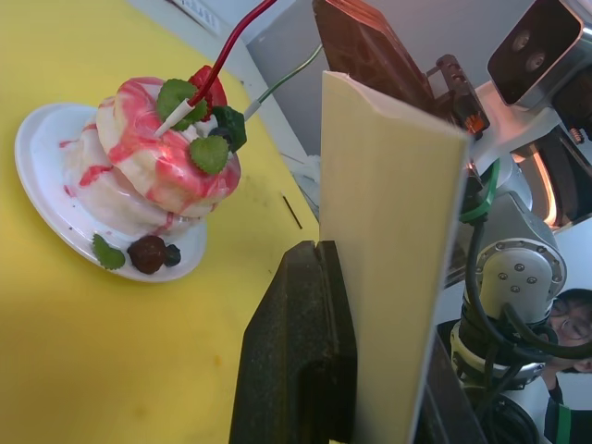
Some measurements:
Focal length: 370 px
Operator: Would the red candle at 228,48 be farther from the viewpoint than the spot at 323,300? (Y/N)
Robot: Y
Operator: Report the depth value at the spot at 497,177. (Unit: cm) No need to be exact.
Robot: 21 centimeters
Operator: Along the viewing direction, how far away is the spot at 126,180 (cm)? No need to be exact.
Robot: 17 centimeters
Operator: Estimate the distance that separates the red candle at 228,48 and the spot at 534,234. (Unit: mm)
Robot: 206 millimeters
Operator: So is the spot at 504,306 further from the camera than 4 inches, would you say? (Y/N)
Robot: Y
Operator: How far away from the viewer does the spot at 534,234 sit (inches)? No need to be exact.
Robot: 9 inches
